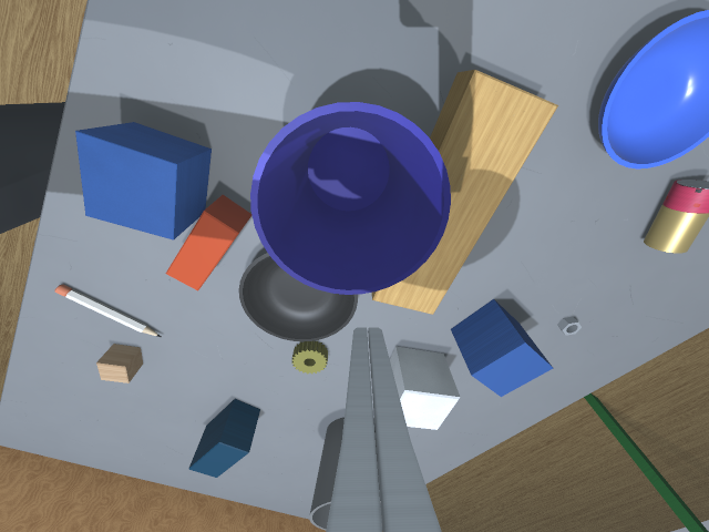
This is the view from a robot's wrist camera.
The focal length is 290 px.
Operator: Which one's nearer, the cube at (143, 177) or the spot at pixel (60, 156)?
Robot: the cube at (143, 177)
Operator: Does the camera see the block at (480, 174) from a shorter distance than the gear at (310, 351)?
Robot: yes
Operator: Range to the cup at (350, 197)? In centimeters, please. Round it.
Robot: approximately 21 cm
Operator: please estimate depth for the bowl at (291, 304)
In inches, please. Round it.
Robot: approximately 10 in
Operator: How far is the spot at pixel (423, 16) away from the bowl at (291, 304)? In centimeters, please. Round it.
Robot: approximately 22 cm
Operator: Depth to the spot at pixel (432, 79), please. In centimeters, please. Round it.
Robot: approximately 18 cm
